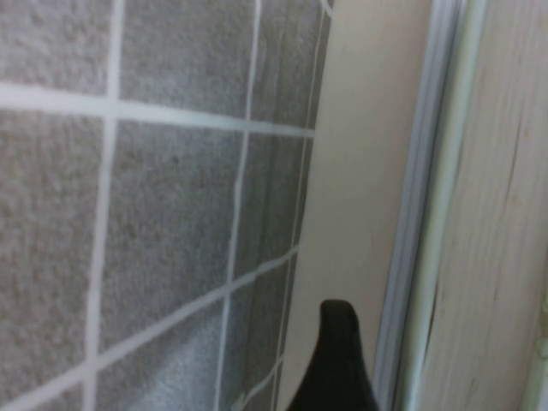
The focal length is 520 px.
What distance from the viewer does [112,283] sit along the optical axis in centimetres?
8.2

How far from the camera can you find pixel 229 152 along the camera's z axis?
11.3 centimetres

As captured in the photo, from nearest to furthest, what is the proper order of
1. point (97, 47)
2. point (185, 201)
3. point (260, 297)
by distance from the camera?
point (97, 47), point (185, 201), point (260, 297)

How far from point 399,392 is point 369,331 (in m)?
0.02

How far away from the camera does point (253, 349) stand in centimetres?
14.6

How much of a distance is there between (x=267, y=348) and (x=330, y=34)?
0.317 feet

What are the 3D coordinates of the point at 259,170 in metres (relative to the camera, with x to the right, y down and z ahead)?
(-0.003, -0.010, 0.129)

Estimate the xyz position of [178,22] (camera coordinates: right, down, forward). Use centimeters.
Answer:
(-1.6, -3.3, 9.0)

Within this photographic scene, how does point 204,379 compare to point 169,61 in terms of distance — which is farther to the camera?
point 204,379

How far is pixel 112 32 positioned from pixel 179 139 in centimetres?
2.3

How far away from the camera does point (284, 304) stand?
0.548 feet

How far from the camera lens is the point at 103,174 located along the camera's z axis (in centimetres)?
7.6

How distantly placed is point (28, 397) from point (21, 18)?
0.05 metres

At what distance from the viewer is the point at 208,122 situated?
102mm

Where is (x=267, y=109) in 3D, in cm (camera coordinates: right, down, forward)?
(-0.1, -2.5, 12.6)

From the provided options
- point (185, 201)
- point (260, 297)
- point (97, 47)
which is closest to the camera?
point (97, 47)

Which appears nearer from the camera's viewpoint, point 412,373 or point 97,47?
point 97,47

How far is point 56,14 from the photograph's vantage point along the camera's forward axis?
6.6cm

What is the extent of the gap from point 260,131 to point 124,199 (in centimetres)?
5.1

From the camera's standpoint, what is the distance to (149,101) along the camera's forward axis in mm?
84

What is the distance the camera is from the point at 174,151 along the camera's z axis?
3.64 inches

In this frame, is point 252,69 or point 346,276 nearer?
point 252,69
